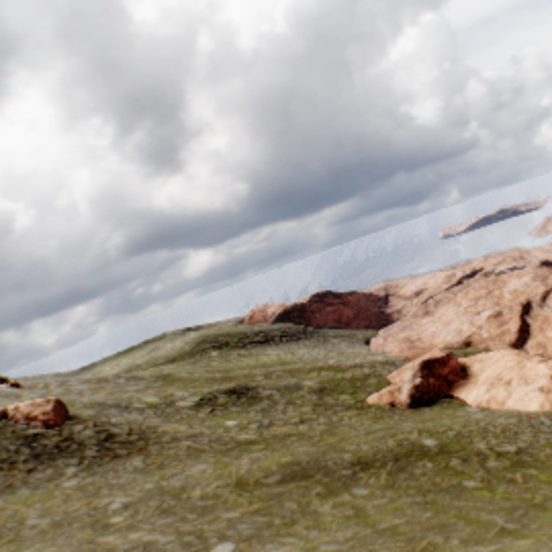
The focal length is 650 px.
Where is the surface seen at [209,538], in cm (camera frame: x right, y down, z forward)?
(-222, 982, 2544)

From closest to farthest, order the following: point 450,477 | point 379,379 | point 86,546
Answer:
point 86,546 → point 450,477 → point 379,379

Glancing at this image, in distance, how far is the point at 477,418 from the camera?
4098 cm

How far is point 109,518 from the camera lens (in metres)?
29.3

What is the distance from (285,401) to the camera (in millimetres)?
51636

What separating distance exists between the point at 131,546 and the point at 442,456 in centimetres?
1580

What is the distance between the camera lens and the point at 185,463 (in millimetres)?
36435

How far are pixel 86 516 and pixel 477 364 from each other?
38814mm

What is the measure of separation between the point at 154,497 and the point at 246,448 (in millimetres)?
8217

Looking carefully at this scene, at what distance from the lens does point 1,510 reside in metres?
32.0

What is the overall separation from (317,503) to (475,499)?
22.2 ft

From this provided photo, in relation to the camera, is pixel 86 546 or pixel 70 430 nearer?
pixel 86 546

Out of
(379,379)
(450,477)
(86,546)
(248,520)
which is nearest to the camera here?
(86,546)

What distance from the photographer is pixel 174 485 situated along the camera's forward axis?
32735 millimetres

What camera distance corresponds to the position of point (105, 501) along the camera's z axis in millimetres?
31592

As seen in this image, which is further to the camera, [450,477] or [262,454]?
[262,454]

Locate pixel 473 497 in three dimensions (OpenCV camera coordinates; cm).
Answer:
(864, 961, 2757)

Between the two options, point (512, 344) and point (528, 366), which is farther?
point (512, 344)

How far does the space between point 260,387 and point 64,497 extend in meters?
23.9

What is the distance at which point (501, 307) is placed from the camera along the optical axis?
73.7 metres

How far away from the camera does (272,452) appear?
1458 inches

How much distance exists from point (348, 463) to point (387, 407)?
1621cm

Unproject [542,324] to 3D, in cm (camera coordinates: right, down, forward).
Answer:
(2963, 551, 6863)
